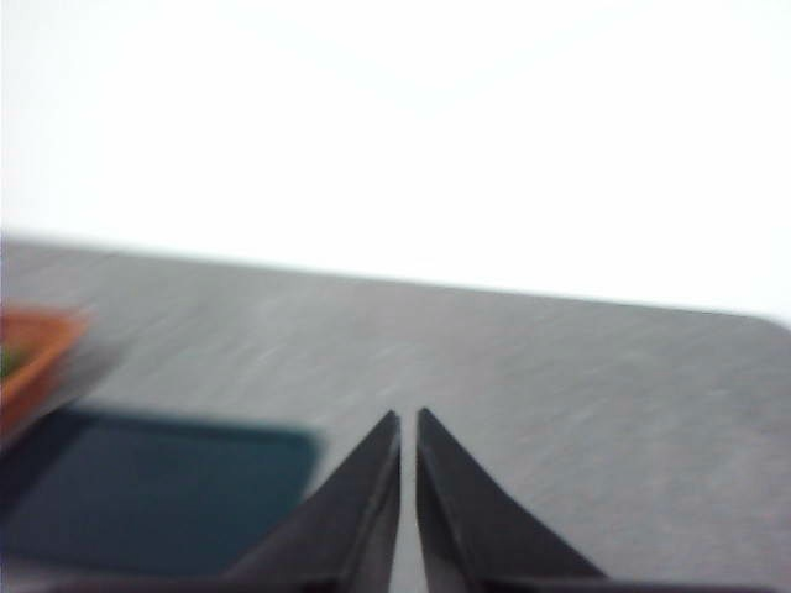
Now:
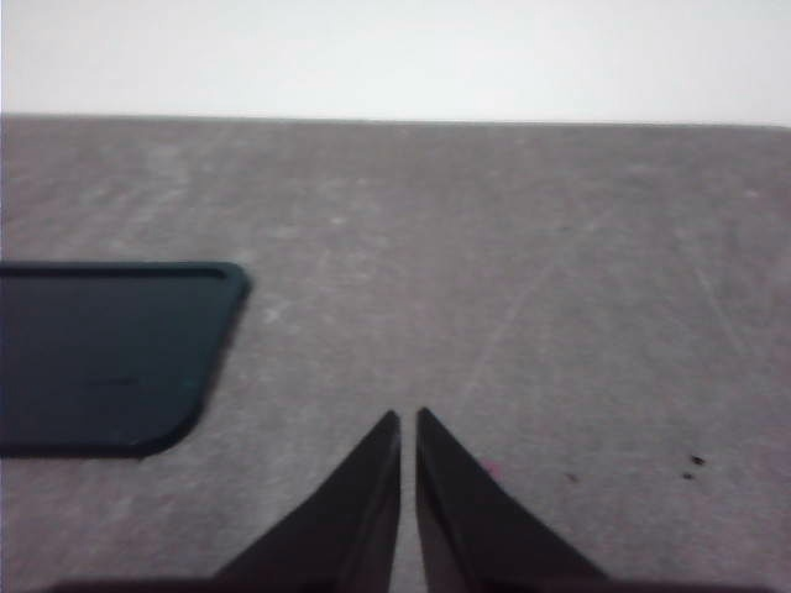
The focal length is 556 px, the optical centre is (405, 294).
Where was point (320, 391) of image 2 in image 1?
hidden
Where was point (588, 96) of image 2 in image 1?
[602, 281]
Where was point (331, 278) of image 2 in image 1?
hidden
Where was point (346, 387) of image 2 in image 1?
hidden
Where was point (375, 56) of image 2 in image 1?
[434, 235]
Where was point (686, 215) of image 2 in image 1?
[660, 411]
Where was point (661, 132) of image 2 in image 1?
[661, 316]
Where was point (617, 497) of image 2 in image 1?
out of view
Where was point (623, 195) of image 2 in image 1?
[614, 384]
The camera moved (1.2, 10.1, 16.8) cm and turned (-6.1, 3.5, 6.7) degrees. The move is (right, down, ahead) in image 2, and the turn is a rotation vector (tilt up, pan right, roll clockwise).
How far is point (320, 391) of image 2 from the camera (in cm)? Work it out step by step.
Match in image 1: hidden, so can't triangulate
Depth by eye ≈ 29.5 cm
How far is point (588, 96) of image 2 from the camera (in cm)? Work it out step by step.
Match in image 1: (602, 281)
Lens distortion: small
With the camera's turn undone = (602, 281) rotated by (6.1, -3.5, -6.7) degrees = (560, 202)
Shift in y = 202 - 96 = 106 px
Pixels from centre = 202 - 294 = -92 px
Depth = (focal length × move down - pixels from centre × move ahead) / shift = (556 × 10.1 - (-92) × 16.8) / 106 = (5615.6 - (-1545.6)) / 106 = 7161.2 / 106 = 67.6 cm
